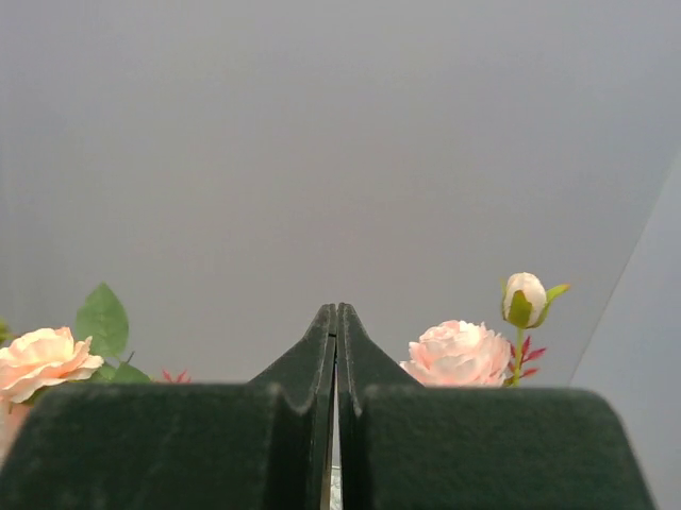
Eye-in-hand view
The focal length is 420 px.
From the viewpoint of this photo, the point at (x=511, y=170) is 53 centimetres away.
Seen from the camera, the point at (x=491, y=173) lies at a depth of 53 centimetres.
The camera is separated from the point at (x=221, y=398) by 3 centimetres.
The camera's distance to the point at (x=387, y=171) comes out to 53 centimetres.
